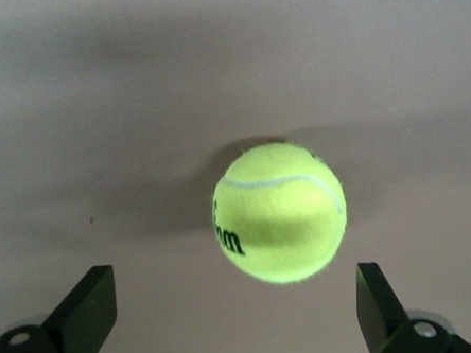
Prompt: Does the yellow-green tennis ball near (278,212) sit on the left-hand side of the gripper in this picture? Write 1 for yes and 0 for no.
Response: 0

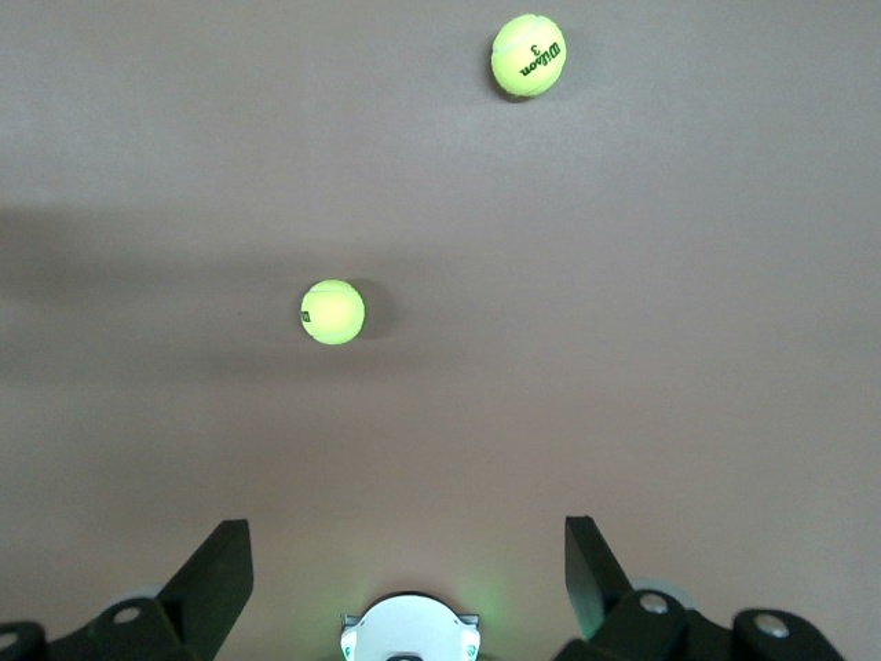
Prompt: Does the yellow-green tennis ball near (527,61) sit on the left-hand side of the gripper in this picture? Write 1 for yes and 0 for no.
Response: 0

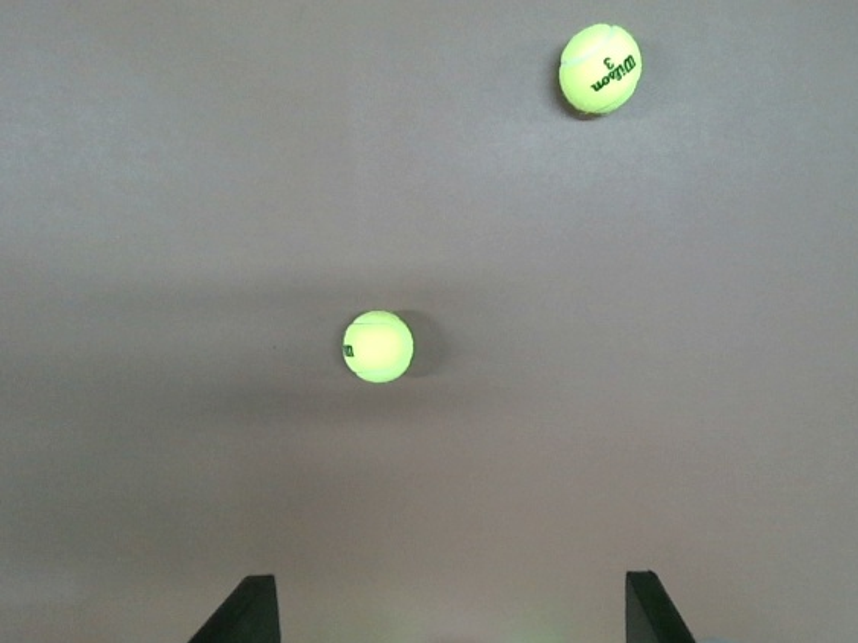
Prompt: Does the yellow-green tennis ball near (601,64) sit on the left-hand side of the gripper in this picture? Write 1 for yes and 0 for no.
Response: 0

